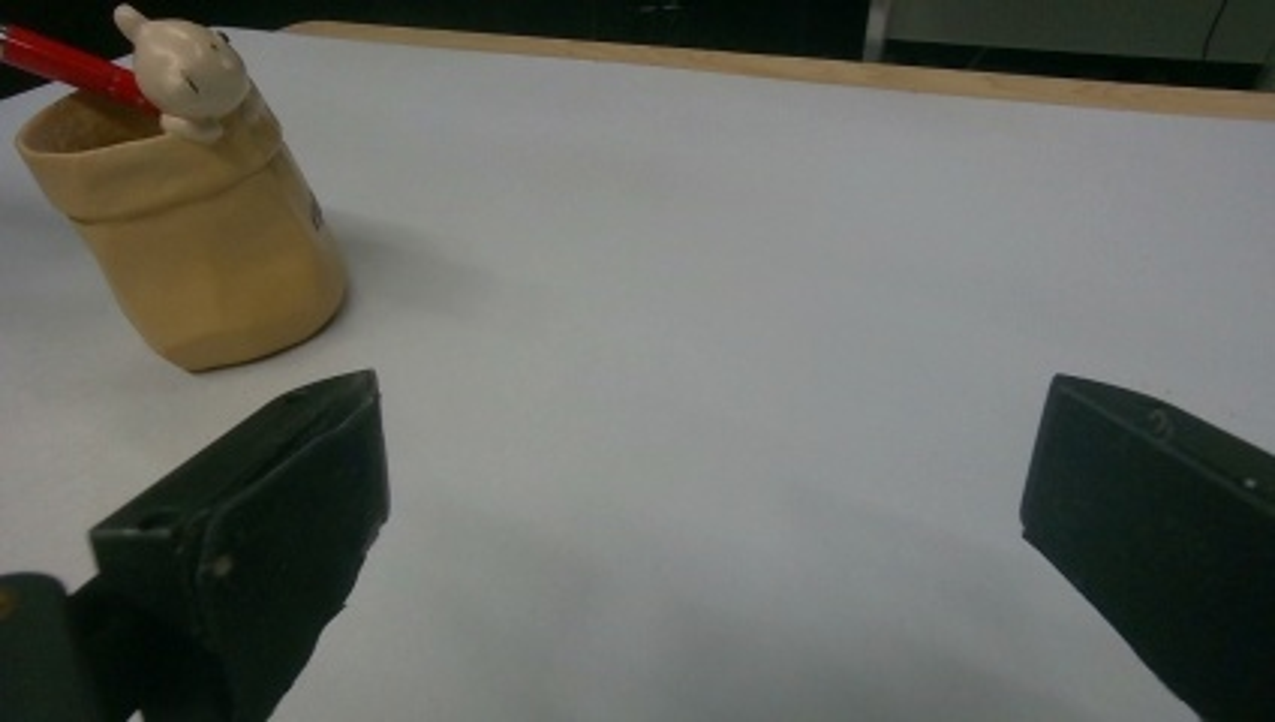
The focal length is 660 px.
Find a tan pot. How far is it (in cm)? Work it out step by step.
Position in the image: (196, 218)
Edges: (104, 271), (287, 149)
Size in pixels = √((287 - 104)² + (271 - 149)²) = 220 px
Real size ≈ 6.5 cm
Distance = focal length · real size / size in pixels = 660 · 6.5 / 220 = 19.5 cm
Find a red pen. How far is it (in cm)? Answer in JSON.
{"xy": [34, 52], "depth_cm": 20.0}
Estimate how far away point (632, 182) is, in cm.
30.3
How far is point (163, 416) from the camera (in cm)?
21.1
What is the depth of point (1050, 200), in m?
0.27
